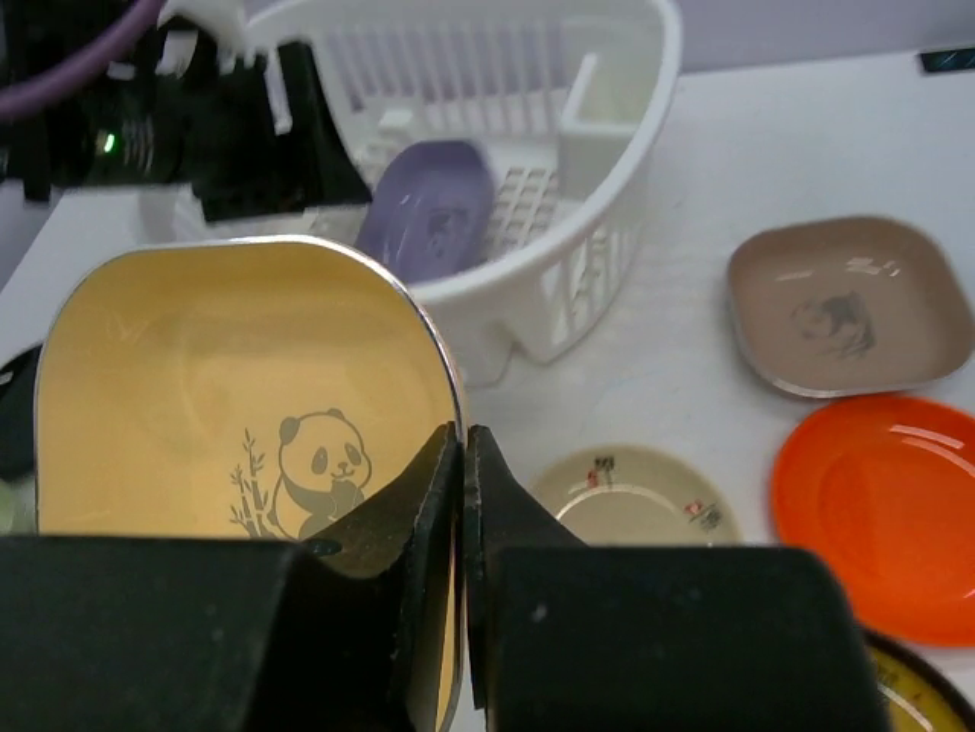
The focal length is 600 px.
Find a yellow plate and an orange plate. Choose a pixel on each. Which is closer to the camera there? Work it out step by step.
Yellow plate: at (235, 389), depth ≈ 19.5 cm
Orange plate: at (875, 473), depth ≈ 37.2 cm
Depths: 19.5 < 37.2
Answer: yellow plate
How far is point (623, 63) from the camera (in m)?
0.465
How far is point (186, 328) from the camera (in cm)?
19.3
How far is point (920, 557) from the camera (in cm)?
34.5
